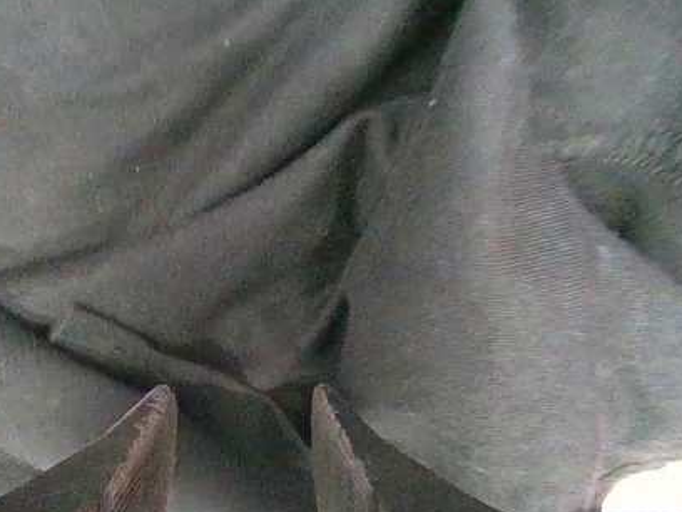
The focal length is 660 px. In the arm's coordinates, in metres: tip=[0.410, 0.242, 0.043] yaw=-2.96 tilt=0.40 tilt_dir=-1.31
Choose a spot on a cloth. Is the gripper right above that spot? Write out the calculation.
Cloth: at (427, 159)
Spot straight below the gripper: (245, 356)
Gap right in the picture ~ 0.037 m
Gap up in the picture ~ 0.053 m
Picture right, in the arm's axes = (cos(yaw), sin(yaw)) = (cos(-2.96), sin(-2.96)) = (-0.984, -0.181)
Picture up, in the arm's axes = (-sin(yaw), cos(yaw)) = (0.181, -0.984)
Move = gap right * picture right + gap up * picture up = 0.037 * (-0.984, -0.181) + 0.053 * (0.181, -0.984) = (-0.027, -0.059) m
Goal = tip + move = (0.410, 0.242) + (-0.027, -0.059) = (0.383, 0.183) m
Length of the move = sqrt((-0.027)**2 + (-0.059)**2) = 0.065 m
Lined up (within 0.02 m)? 0.065 >= 0.02, so no
